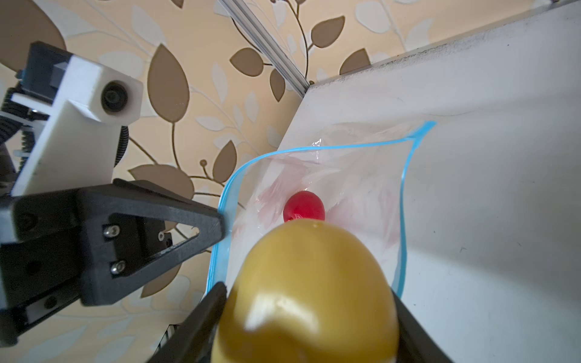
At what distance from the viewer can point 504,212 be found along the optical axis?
0.660 ft

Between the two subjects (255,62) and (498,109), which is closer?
(498,109)

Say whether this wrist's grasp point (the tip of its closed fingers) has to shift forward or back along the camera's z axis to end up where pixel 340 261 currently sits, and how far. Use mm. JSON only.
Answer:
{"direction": "back", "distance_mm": 25}

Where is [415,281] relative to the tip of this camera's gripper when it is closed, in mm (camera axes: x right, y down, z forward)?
(129, 57, 129)

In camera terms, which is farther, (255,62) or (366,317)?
(255,62)

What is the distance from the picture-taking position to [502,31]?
11.41 inches

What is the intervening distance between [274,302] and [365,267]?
3.3cm

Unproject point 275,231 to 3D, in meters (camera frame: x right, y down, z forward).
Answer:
(-0.009, 0.021, 0.081)

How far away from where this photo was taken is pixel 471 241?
0.208 m

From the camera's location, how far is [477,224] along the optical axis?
0.691ft

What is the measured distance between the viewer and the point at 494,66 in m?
0.275

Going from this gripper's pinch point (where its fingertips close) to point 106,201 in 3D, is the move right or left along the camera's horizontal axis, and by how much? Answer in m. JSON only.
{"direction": "left", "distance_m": 0.110}

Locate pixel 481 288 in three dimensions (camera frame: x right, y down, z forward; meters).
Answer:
(0.169, 0.097, 0.188)

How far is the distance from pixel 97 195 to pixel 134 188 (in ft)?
0.066

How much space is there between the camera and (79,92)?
0.116 m

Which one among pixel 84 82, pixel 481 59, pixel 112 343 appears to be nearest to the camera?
pixel 84 82

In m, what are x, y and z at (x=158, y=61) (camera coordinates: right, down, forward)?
(-0.305, -0.235, 0.444)

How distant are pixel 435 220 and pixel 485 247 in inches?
1.89

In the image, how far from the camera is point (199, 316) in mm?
70

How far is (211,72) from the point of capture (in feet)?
1.688

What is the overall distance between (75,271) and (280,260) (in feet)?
0.441

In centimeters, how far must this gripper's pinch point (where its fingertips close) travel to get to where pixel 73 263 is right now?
13.1

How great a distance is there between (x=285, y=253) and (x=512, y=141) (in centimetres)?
28.9

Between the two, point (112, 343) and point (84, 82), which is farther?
point (112, 343)

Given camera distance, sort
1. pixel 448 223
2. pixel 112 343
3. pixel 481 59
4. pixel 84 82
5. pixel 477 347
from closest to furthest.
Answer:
pixel 84 82 < pixel 477 347 < pixel 448 223 < pixel 481 59 < pixel 112 343

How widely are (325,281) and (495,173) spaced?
0.848ft

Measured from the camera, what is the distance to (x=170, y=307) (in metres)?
0.512
